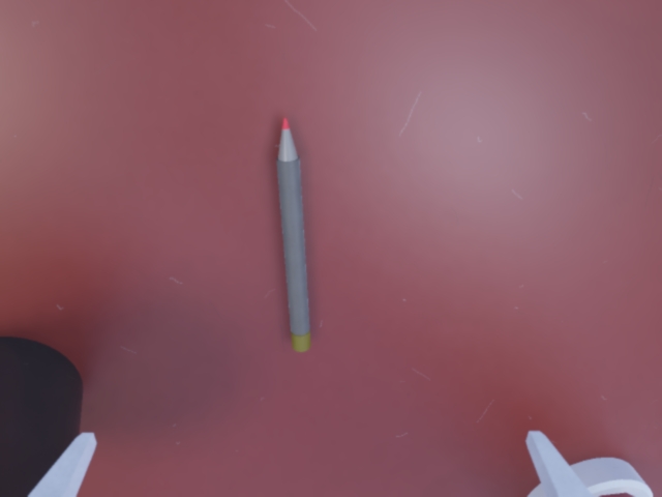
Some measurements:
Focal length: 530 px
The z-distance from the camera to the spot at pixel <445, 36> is 19.1 centimetres.
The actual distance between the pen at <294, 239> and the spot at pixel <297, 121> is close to 4.6 centimetres.
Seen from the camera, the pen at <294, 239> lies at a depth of 21.1 centimetres.
